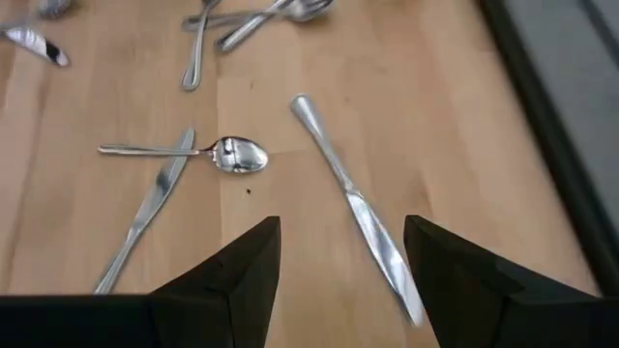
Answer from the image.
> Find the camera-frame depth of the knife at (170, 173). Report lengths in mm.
296
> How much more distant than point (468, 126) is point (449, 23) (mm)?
48
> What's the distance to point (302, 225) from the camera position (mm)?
275
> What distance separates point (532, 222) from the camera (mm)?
266
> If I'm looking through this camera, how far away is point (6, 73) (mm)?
350
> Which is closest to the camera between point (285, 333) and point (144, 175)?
point (285, 333)
